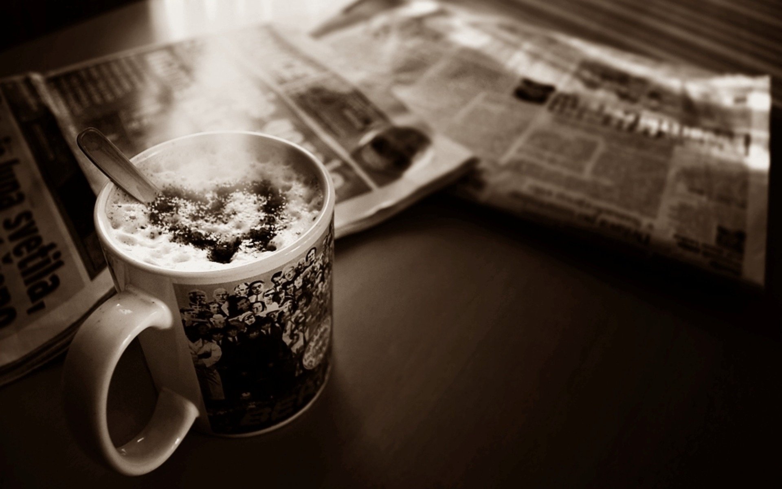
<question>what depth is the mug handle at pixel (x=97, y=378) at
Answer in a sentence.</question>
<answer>The depth of the mug handle at pixel (x=97, y=378) is 21.5 cm.</answer>
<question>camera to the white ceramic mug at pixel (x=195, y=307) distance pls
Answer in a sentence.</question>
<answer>In this image, the depth of the white ceramic mug at pixel (x=195, y=307) is roughly 23.1 cm.</answer>
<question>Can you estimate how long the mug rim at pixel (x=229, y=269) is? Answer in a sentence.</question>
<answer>The longest measurement of the mug rim at pixel (x=229, y=269) is around 8.1 cm.</answer>
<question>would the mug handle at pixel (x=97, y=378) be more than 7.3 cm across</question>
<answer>nope</answer>
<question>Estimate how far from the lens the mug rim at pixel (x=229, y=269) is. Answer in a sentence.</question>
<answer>The mug rim at pixel (x=229, y=269) has a depth from the camera of 22.3 cm.</answer>
